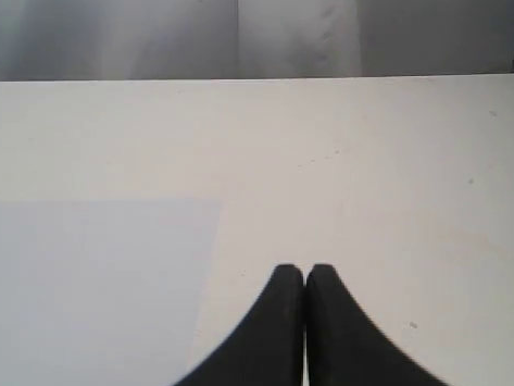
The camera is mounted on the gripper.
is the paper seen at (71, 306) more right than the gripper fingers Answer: no
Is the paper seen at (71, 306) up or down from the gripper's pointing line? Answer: Move the gripper down.
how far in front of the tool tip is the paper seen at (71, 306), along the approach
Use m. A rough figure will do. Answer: Still 0.21 m.
